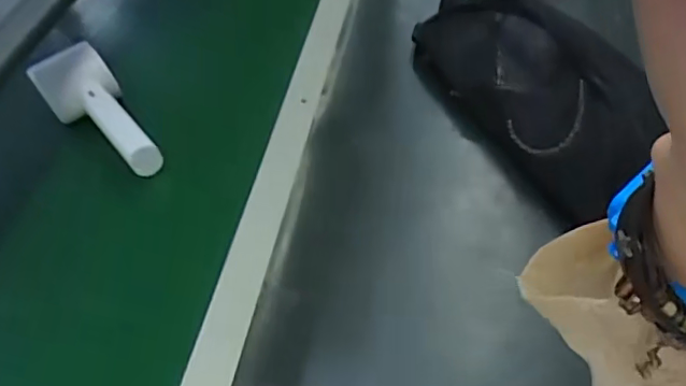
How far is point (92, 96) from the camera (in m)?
0.500
